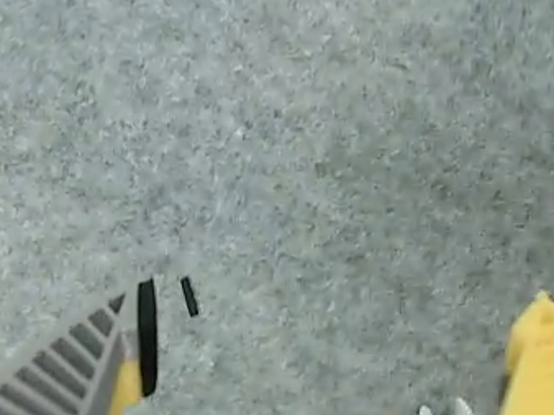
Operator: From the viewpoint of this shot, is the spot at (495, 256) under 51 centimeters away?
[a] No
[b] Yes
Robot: [b] Yes
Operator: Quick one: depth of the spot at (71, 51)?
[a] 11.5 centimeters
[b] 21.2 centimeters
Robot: [b] 21.2 centimeters
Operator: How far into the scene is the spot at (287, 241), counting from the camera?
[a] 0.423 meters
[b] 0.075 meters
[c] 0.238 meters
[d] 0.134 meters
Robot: [c] 0.238 meters
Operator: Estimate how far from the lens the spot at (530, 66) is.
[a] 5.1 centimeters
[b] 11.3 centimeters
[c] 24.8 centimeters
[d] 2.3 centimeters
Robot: [c] 24.8 centimeters
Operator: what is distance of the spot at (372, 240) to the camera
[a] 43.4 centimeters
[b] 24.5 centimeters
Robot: [b] 24.5 centimeters
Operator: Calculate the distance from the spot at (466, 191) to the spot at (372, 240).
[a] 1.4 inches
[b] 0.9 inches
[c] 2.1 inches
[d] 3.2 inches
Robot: [a] 1.4 inches
